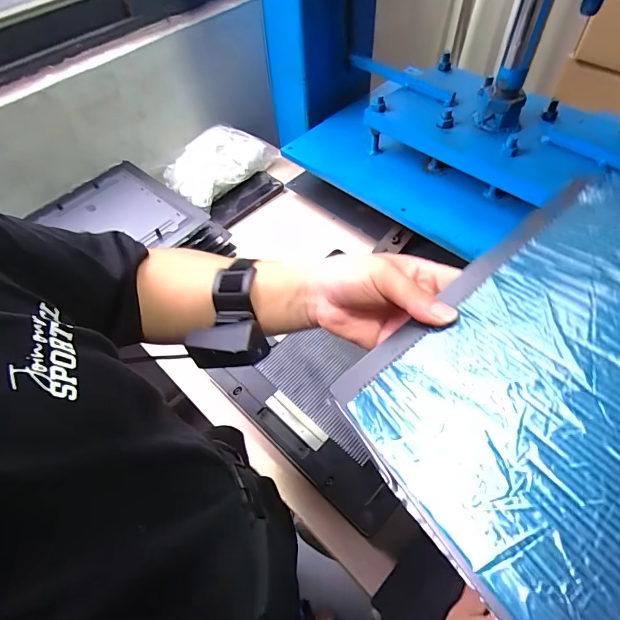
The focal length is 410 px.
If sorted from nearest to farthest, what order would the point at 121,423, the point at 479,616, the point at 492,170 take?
the point at 121,423
the point at 479,616
the point at 492,170

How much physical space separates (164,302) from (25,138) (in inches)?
19.41

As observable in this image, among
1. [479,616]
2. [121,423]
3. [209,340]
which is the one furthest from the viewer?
[479,616]

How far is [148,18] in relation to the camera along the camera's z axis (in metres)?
0.661

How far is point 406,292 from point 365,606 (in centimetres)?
103.7

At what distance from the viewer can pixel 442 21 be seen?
45.05 inches

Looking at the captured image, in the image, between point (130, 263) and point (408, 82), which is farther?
point (408, 82)

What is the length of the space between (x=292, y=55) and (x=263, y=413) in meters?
0.694

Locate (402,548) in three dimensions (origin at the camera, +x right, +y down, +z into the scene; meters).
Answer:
(0.105, 0.270, 0.468)

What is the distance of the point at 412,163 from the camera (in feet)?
2.254

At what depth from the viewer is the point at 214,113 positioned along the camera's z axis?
905 millimetres

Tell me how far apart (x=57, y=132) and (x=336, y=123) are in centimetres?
46.2

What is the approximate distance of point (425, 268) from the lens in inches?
12.40

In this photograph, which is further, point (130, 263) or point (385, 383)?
point (130, 263)

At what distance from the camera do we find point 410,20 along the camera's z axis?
1.125 meters

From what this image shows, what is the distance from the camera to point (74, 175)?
703 mm

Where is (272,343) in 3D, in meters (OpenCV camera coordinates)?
(-0.051, 0.046, 0.561)

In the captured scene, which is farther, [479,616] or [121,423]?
[479,616]

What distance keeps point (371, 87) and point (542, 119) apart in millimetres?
302

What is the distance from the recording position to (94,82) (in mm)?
663

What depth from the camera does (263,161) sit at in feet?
2.741

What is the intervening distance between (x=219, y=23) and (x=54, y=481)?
0.808 m

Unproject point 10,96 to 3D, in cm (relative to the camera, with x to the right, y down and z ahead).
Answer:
(-43.5, -31.0, 59.8)
